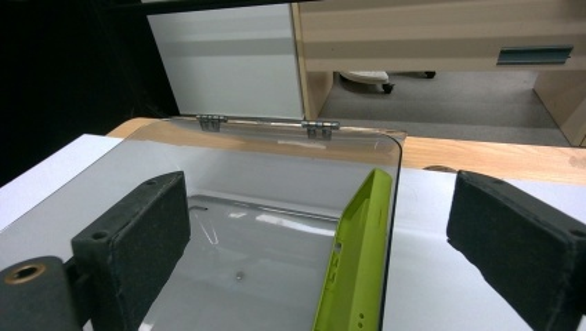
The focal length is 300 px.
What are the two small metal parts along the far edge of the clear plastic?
They look like metal hinges.

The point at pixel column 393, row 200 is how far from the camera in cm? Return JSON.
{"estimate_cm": 17}

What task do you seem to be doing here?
You seem to be handling a green plastic object at a clear plastic container.

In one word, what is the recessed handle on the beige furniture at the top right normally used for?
Opening

